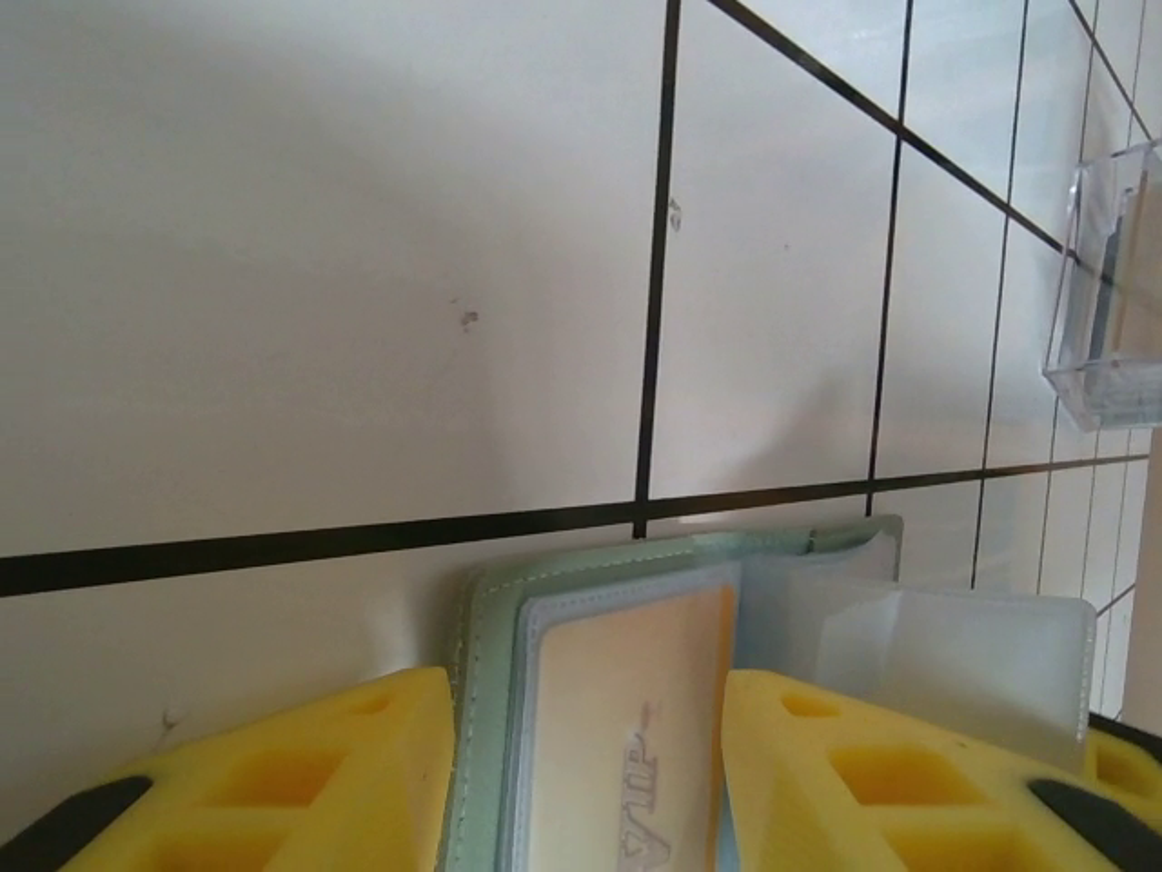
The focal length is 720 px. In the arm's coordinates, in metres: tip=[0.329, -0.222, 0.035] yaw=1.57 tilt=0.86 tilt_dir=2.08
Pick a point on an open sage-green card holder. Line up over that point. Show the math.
Open sage-green card holder: at (482, 727)
Going straight down, the gripper lands at: (499, 663)
Gap right in the picture ≈ -0.003 m
Gap up in the picture ≈ -0.009 m
Picture right, in the arm's axes = (cos(yaw), sin(yaw)) = (cos(1.57), sin(1.57)) = (0.001, 1.000)
Picture up, in the arm's axes = (-sin(yaw), cos(yaw)) = (-1.000, 0.001)
Move = gap right × picture right + gap up × picture up = -0.003 × (0.001, 1.000) + (-0.009) × (-1.000, 0.001) = (0.009, -0.003) m
New position = tip + move = (0.329, -0.222) + (0.009, -0.003) = (0.338, -0.225) m
Length of the move = √(0.009² + (-0.003)²) = 0.009 m
Lined up before the move (within 0.02 m)? 0.009 < 0.02, so yes
